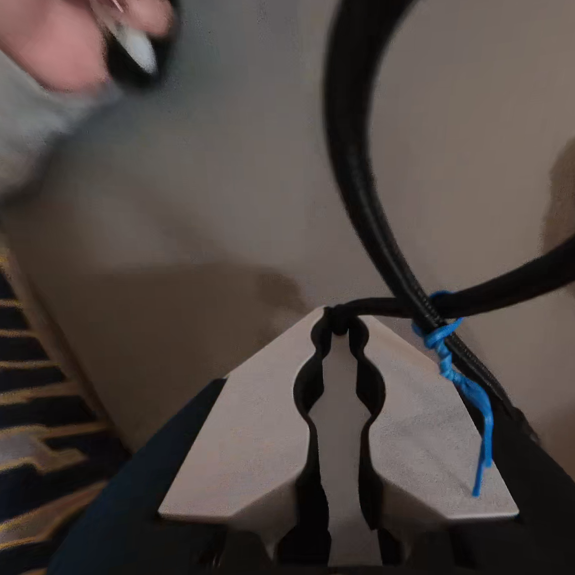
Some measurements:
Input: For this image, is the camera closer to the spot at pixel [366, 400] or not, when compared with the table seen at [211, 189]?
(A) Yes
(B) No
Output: (A)
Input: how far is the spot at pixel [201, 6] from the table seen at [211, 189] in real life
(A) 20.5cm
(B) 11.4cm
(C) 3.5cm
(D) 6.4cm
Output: (B)
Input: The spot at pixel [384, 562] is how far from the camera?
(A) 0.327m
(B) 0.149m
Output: (B)
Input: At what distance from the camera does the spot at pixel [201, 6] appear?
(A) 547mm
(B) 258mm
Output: (B)
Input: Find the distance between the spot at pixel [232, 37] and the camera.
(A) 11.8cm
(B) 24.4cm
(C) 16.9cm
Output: (B)
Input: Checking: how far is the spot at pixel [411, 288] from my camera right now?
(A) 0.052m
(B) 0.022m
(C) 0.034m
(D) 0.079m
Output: (D)
